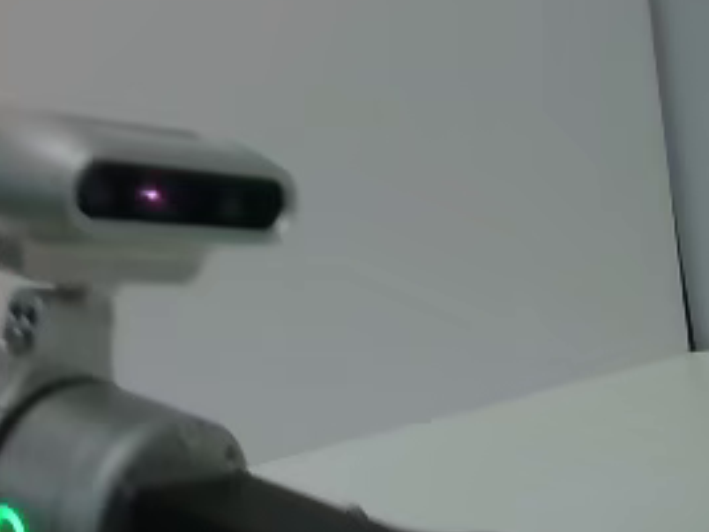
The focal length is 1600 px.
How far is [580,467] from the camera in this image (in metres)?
0.793

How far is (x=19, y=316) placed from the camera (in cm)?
47.3

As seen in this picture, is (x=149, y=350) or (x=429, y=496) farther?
(x=149, y=350)

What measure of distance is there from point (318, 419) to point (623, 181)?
0.757ft

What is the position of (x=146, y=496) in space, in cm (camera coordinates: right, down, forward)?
(-5.5, 6.2, 43.6)

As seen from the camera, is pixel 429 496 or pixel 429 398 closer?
pixel 429 496

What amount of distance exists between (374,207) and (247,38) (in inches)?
4.56

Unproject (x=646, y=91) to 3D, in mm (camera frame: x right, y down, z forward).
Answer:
(174, -105, 945)

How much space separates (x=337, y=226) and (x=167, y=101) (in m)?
0.114

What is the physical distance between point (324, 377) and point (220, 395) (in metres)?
0.058

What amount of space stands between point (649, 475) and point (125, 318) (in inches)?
11.34

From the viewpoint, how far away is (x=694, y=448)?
791mm

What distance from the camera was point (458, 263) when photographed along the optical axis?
36.12 inches

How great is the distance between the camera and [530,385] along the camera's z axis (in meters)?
0.941

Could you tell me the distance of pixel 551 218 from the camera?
3.064 feet

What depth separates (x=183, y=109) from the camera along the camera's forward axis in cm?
85.4

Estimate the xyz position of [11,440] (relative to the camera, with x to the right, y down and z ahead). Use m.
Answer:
(-0.093, 0.048, 0.454)

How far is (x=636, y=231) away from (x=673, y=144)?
0.189ft

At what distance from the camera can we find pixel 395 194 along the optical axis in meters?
0.899

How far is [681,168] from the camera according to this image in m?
0.954
